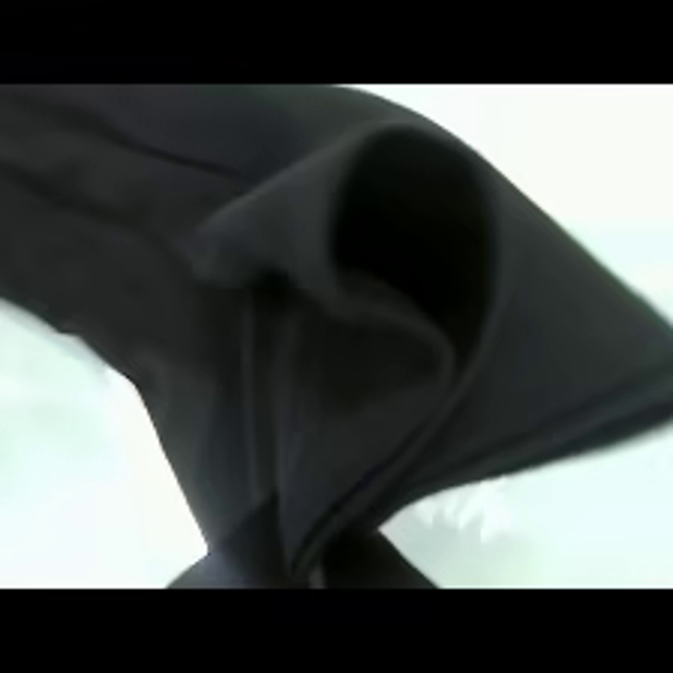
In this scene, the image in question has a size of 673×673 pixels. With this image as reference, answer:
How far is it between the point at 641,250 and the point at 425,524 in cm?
17.1

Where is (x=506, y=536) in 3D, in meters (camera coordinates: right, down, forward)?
(0.107, 0.081, 0.344)

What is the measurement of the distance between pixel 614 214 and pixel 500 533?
6.32 inches

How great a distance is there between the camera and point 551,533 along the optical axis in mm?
333

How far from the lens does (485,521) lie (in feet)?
1.140

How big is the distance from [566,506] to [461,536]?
5.6 cm

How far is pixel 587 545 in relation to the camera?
325 mm

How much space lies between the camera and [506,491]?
0.339 metres

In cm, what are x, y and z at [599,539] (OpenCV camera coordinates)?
(14.3, 7.7, 32.2)

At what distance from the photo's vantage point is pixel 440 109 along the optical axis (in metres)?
0.296

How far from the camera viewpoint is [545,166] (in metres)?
0.286

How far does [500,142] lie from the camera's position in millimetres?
290

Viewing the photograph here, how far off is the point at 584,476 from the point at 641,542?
0.038m

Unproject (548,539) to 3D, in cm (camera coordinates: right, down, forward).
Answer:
(12.4, 8.0, 33.4)

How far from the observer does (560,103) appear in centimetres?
27.6

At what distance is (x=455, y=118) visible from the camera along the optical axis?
29.5cm
